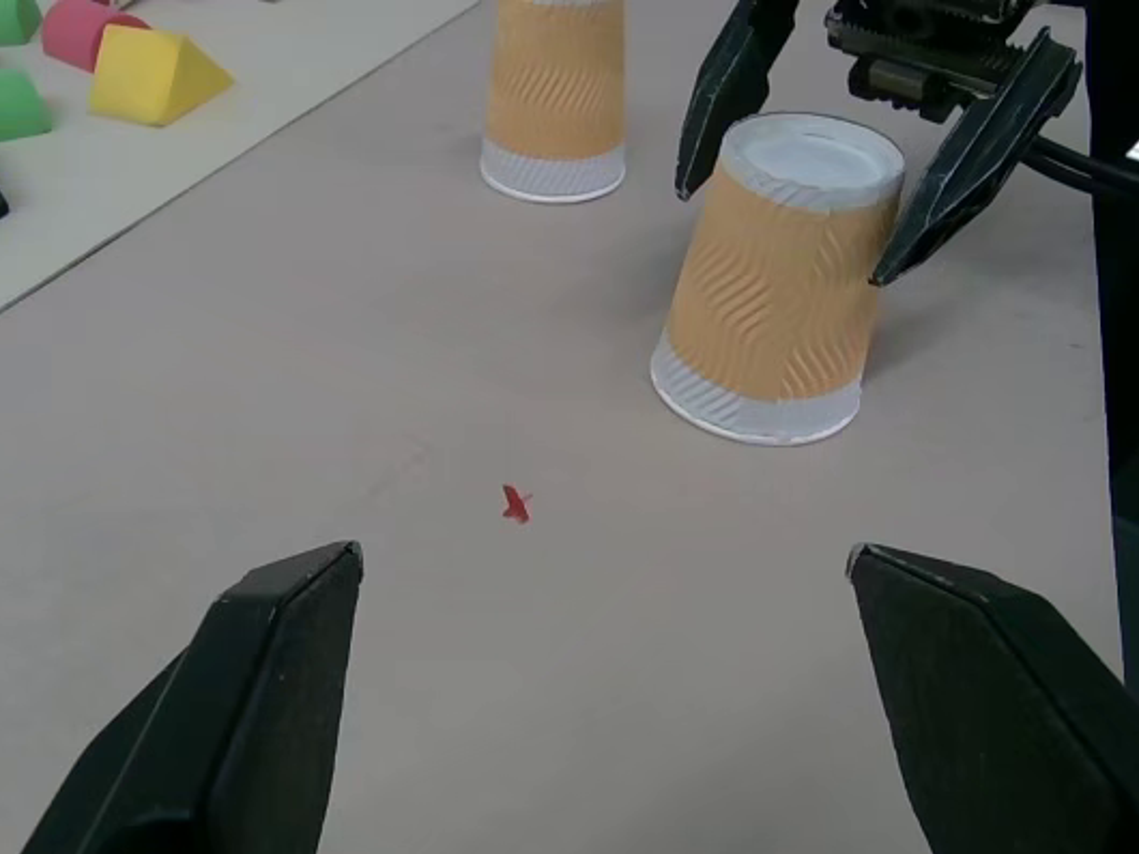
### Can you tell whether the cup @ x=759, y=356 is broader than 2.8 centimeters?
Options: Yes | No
Yes

